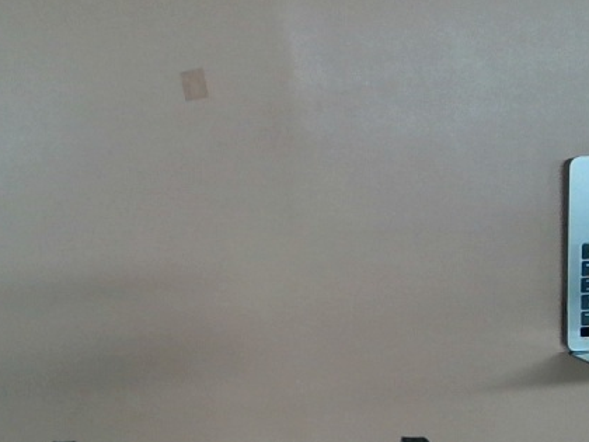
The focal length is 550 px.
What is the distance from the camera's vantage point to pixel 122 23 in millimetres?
542

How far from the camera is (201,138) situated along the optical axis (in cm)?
55.6

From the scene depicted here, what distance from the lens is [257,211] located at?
567 mm

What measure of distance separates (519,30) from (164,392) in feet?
1.736

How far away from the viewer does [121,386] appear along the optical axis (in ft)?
1.898

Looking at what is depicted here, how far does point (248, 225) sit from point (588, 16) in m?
0.403

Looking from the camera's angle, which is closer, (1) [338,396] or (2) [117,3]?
(2) [117,3]

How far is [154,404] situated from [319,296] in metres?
0.216

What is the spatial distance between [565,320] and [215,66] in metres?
0.460

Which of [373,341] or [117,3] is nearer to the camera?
[117,3]

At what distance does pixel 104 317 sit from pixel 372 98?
36.2 cm

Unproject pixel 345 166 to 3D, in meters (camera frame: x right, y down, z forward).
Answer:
(0.052, -0.056, 0.566)

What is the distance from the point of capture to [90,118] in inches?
21.62

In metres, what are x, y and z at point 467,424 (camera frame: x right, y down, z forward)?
(0.193, 0.227, 0.601)

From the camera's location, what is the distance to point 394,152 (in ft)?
1.863

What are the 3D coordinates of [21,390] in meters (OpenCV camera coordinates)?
(-0.298, 0.185, 0.574)

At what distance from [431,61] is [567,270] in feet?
0.867

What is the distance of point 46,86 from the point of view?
1.784ft

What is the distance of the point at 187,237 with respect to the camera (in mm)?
566

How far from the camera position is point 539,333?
0.595 m
